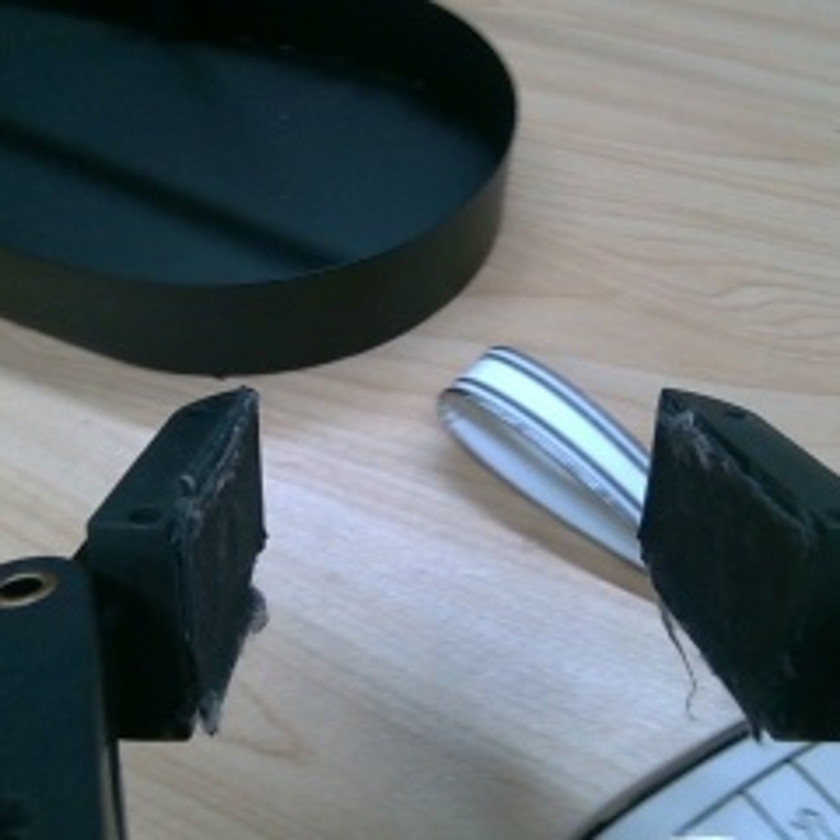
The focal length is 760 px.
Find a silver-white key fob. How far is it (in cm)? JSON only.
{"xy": [554, 449], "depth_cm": 14.9}
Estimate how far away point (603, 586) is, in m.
0.15
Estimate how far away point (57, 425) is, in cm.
17.6
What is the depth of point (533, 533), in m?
0.16
